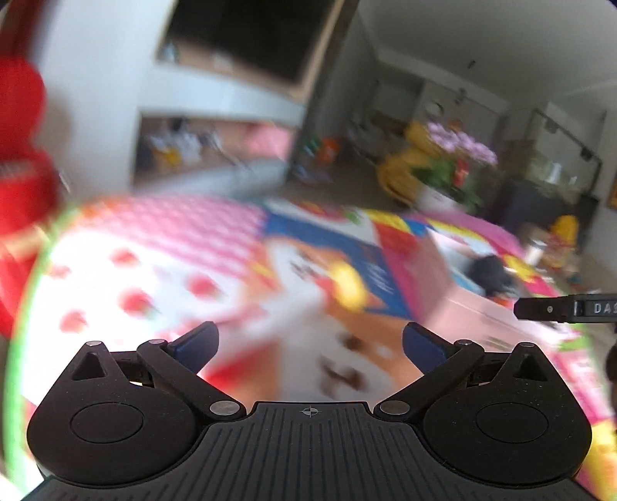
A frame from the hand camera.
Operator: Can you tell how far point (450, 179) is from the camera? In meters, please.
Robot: roughly 1.23m
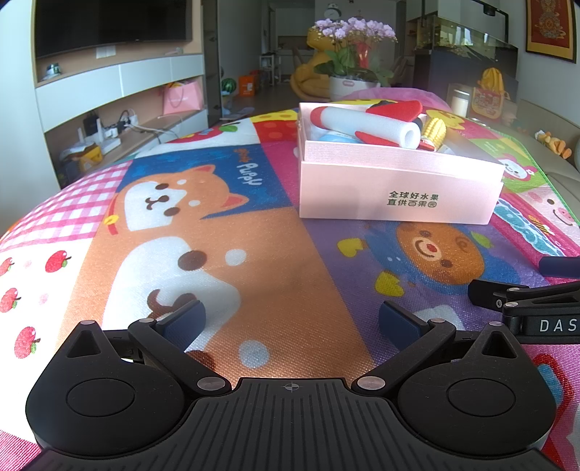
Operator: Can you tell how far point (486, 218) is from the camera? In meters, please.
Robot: roughly 0.22m
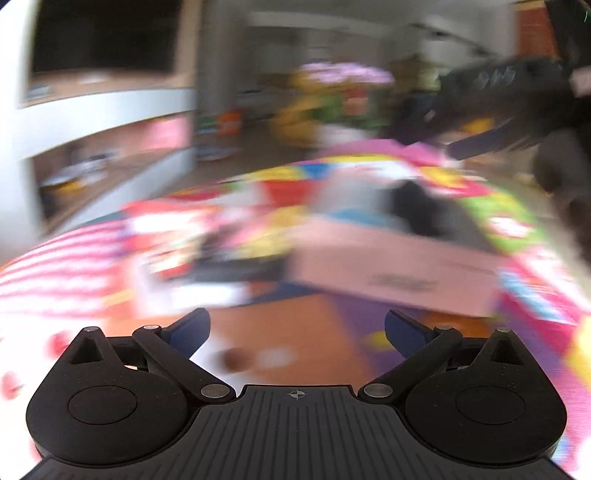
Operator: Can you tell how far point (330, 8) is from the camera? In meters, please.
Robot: roughly 3.68m
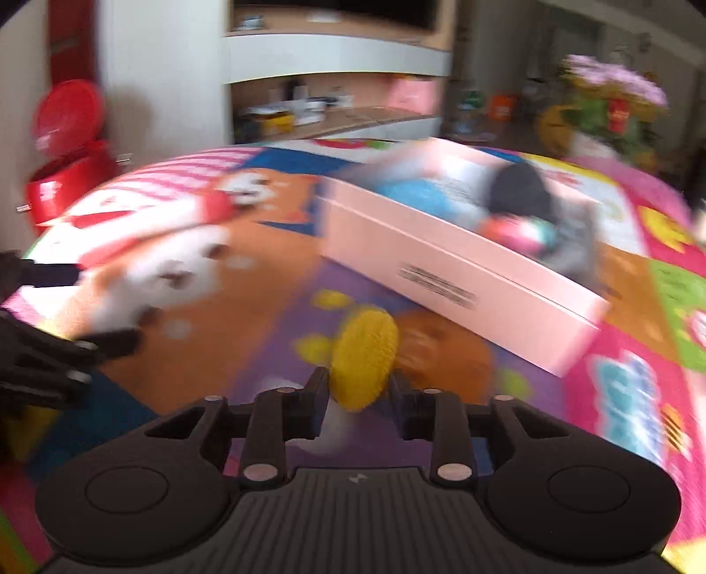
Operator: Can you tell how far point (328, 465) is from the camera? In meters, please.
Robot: roughly 0.14m
